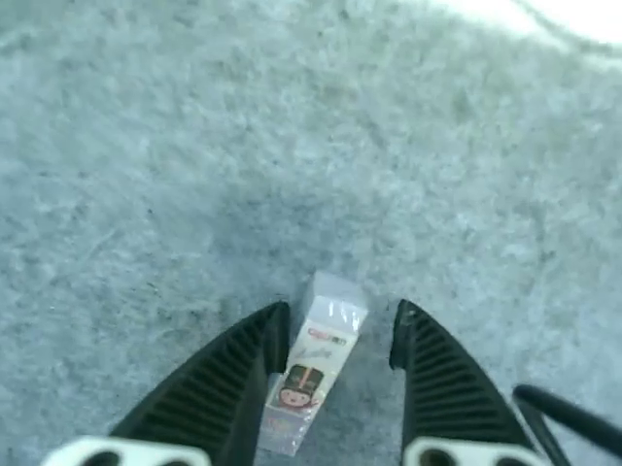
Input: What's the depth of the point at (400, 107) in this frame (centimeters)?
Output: It's 11.5 cm away.
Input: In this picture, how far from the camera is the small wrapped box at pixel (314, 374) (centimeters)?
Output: Close to 12.0 cm.
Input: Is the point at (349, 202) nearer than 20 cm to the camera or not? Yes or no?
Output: Yes
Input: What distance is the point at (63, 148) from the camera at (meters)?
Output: Somewhere near 0.121 m.
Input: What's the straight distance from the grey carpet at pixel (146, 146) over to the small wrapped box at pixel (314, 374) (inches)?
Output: Around 3.1 in, point to point.
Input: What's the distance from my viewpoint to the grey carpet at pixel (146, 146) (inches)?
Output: Looks like 4.7 in.
